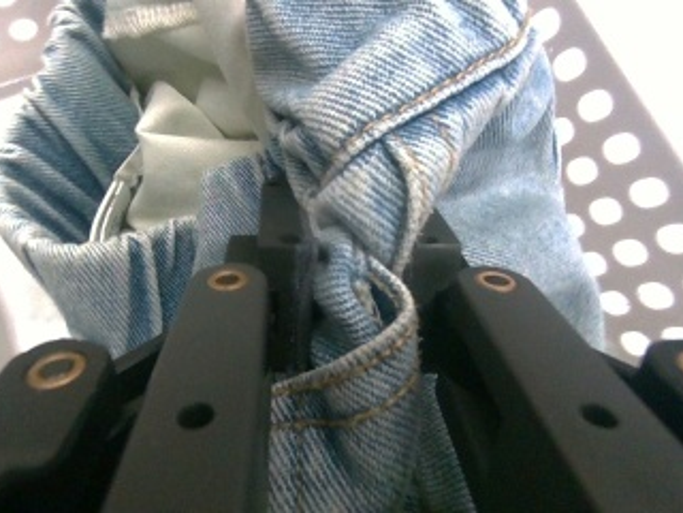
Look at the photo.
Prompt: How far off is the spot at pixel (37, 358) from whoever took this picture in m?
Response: 0.061 meters

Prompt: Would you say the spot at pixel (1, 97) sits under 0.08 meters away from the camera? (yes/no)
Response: No

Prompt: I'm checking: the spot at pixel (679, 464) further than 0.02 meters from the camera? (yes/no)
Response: Yes

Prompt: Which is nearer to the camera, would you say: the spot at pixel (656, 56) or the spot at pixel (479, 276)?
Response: The spot at pixel (479, 276)

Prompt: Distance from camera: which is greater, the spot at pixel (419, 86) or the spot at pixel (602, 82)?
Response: The spot at pixel (602, 82)

